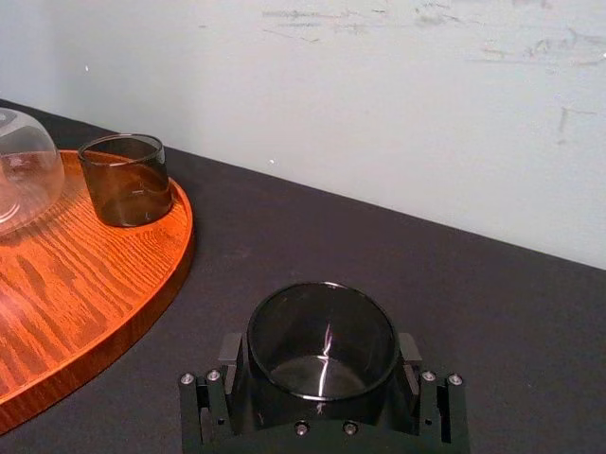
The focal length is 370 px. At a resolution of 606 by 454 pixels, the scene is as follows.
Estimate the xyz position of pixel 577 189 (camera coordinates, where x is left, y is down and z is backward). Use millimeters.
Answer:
(-216, -34, -293)

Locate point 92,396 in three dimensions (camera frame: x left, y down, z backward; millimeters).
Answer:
(111, 86, -193)

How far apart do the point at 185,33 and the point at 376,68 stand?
0.217 meters

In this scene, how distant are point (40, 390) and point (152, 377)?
5.1cm

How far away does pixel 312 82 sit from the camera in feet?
1.172

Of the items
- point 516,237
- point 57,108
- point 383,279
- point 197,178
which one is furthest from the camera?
point 57,108

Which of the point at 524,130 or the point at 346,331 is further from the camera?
the point at 524,130

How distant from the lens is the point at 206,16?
1.235 ft

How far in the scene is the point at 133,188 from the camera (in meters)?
0.301

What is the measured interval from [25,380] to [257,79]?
0.318 m

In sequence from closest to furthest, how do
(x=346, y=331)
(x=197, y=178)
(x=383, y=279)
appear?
(x=346, y=331) → (x=383, y=279) → (x=197, y=178)

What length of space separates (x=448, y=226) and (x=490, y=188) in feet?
0.160

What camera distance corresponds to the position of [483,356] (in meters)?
0.225

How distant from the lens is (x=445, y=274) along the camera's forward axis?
28.8 centimetres

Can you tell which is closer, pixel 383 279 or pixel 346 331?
pixel 346 331

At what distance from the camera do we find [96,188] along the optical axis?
301 mm

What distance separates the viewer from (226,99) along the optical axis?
0.414 meters

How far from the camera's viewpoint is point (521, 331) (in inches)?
9.55

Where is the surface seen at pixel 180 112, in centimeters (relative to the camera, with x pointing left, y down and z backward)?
(15.3, -14.8, -45.4)

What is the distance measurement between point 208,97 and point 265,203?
155 millimetres

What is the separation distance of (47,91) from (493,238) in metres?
0.643

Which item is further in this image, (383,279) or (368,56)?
(368,56)

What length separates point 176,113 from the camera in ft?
1.504
